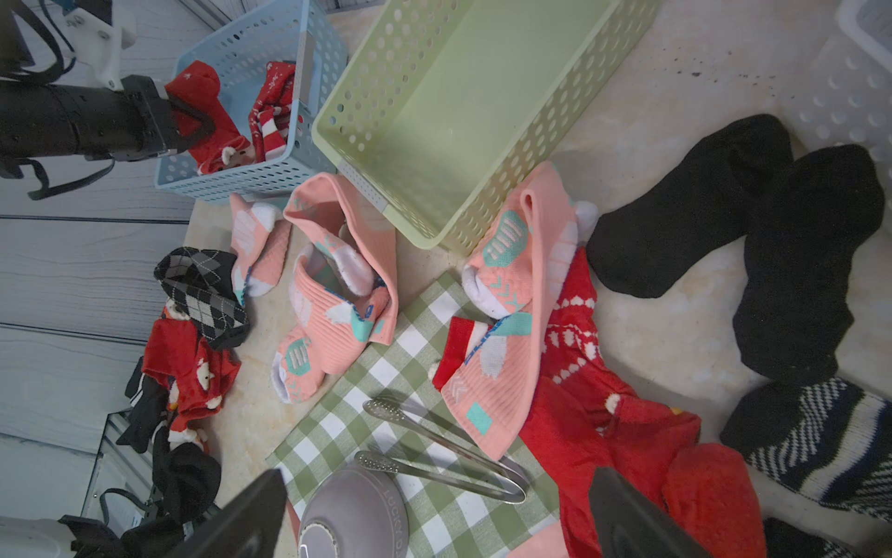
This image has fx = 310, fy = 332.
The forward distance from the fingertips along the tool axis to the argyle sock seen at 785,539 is 5.6 centimeters.
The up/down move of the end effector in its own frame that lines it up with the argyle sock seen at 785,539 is 13.5 centimeters down.
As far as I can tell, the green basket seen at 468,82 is 34.8 centimeters from the camera.
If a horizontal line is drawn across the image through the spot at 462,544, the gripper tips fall above it.
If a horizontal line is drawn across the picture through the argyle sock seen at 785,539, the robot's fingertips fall above it.
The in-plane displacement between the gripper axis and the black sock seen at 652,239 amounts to 16.9 centimeters right and 1.4 centimeters up.
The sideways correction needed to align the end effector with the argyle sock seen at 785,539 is 22.6 centimeters right.
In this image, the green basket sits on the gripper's right.
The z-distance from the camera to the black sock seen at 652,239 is 25.2 centimeters.
